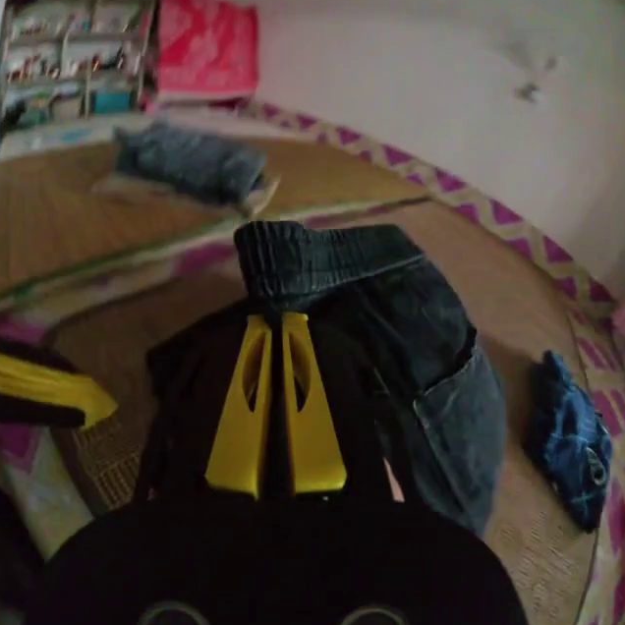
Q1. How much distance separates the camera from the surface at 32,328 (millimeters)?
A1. 269 mm

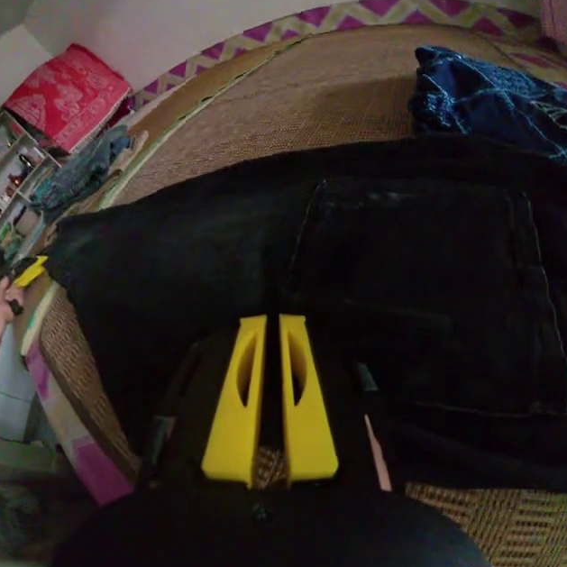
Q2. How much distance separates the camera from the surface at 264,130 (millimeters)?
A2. 443 mm

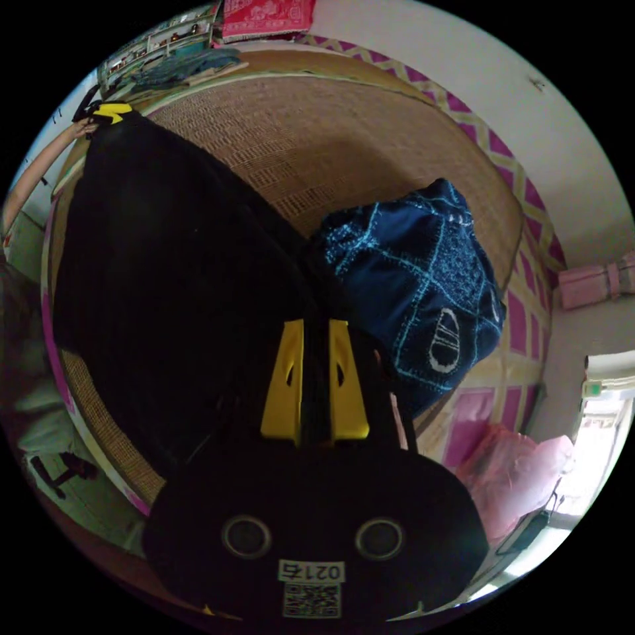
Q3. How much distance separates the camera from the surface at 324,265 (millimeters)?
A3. 216 mm

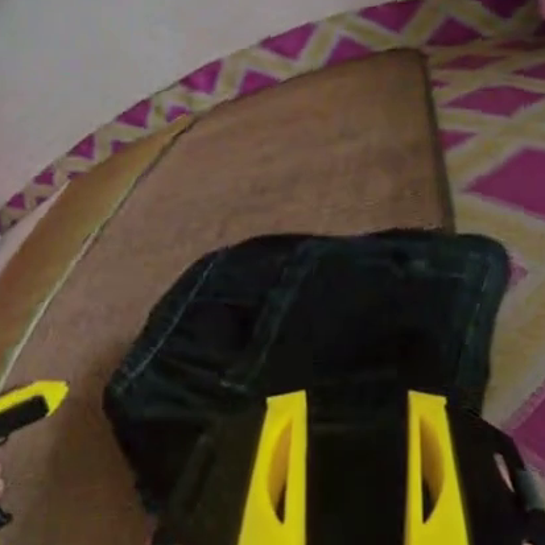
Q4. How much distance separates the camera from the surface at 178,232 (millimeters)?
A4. 857 mm

